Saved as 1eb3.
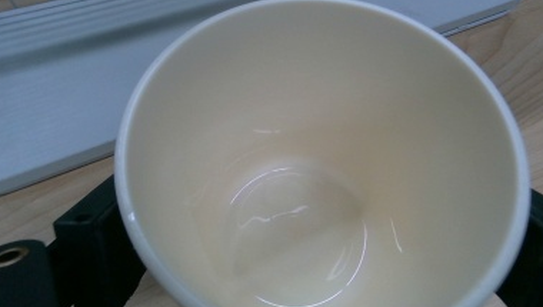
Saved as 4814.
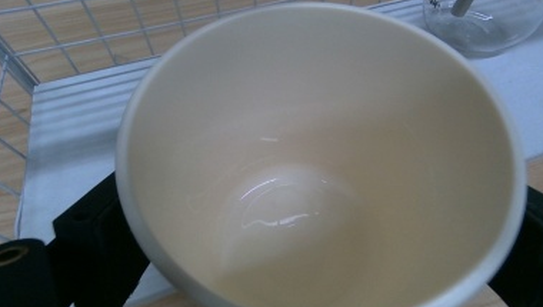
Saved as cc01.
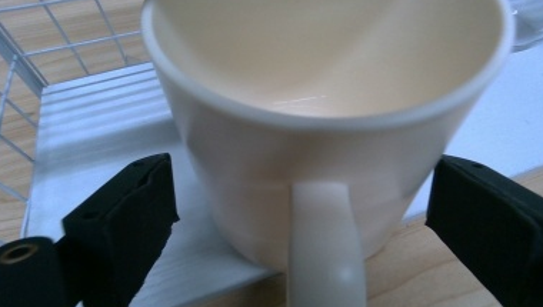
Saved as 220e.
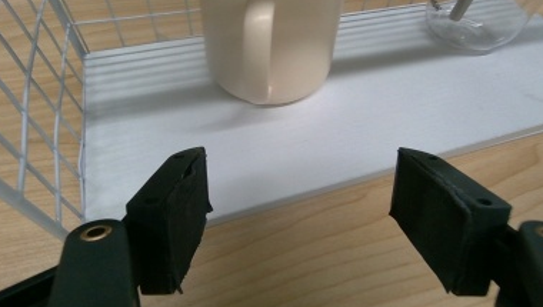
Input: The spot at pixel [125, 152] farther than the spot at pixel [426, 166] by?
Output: 9.0 centimetres.
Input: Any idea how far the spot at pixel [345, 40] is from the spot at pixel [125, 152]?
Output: 18.1 centimetres.
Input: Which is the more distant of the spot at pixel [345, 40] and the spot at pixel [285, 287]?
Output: The spot at pixel [345, 40].
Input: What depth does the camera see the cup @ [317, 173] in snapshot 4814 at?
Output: 12.6 centimetres.
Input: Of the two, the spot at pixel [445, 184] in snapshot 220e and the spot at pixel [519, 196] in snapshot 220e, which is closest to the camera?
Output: The spot at pixel [445, 184] in snapshot 220e.
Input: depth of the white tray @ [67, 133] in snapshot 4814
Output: 17.7 centimetres.
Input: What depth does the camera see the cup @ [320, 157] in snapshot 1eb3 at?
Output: 13.1 centimetres.
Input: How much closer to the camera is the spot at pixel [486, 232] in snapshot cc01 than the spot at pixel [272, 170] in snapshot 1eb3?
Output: 6.4 centimetres.
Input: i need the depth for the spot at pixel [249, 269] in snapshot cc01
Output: 12.7 centimetres.
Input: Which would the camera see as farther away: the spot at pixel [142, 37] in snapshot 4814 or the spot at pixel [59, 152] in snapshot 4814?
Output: The spot at pixel [142, 37] in snapshot 4814.
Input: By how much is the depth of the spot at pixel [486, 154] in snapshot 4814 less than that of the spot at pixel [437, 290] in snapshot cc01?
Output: 6.2 centimetres.
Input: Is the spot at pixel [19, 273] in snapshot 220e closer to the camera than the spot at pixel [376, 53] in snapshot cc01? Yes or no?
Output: No.
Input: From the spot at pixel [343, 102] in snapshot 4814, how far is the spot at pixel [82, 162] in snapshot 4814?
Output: 14.4 centimetres.
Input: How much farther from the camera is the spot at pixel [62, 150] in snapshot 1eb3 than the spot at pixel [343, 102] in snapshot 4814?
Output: 6.4 centimetres.
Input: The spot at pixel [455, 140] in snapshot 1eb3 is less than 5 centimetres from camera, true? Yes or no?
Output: No.
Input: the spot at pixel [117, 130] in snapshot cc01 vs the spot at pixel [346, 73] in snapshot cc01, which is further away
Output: The spot at pixel [117, 130] in snapshot cc01.
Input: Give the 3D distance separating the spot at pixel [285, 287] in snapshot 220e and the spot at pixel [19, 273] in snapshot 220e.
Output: 13.0 centimetres.
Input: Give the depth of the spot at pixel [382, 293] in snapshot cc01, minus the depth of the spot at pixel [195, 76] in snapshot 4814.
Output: 4.9 centimetres.
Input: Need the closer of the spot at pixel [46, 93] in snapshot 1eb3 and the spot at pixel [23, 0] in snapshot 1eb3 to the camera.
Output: The spot at pixel [46, 93] in snapshot 1eb3.
